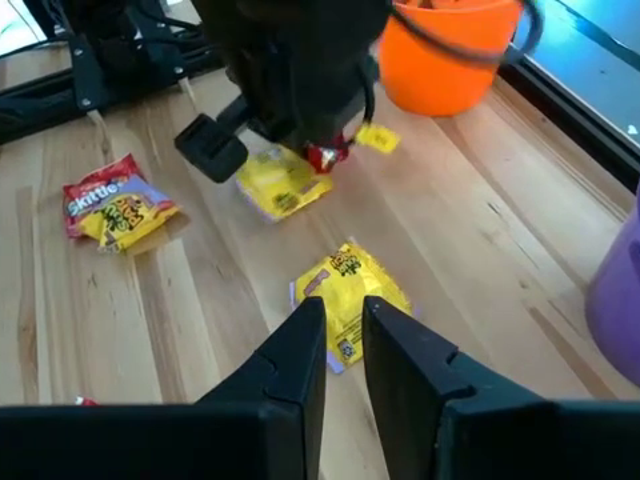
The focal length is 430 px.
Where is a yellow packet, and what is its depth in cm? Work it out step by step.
Position in the image: (280, 184)
Opposite edges: (257, 206), (303, 160)
Size in pixels = sqrt((303 - 257)^2 + (206 - 160)^2) = 65 px
Real size ≈ 6.1 cm
Distance from the camera = focal length * real size / size in pixels = 430 * 6.1 / 65 = 40.4 cm
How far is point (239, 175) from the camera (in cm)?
39.5
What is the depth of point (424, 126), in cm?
42.5
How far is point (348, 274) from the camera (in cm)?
31.9
